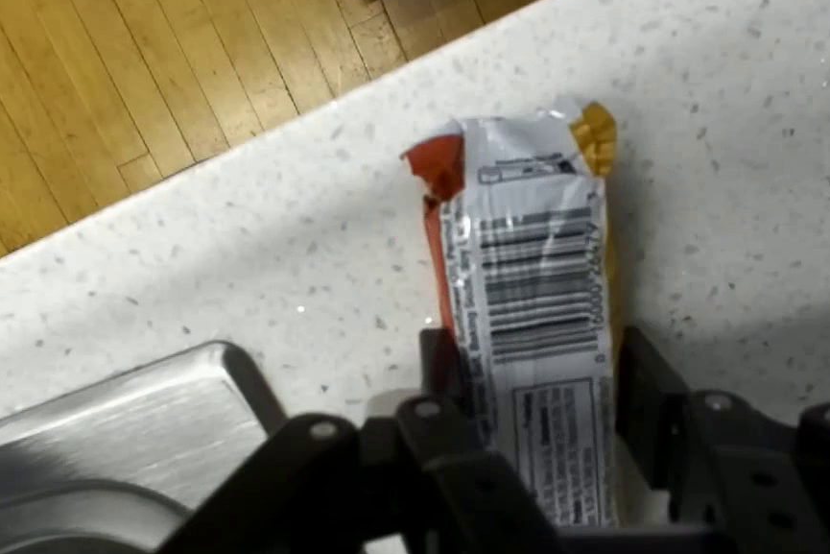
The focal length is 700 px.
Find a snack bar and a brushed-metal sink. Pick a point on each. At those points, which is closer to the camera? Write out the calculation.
Snack bar: pixel (542, 277), depth ~ 14.9 cm
Brushed-metal sink: pixel (198, 400), depth ~ 19.2 cm
Depths: 14.9 < 19.2
Closer to the camera: snack bar
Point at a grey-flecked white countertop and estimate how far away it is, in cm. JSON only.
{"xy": [745, 75], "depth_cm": 15.8}
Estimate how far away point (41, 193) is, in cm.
108.8
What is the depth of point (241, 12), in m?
0.99
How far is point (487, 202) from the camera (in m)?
0.15
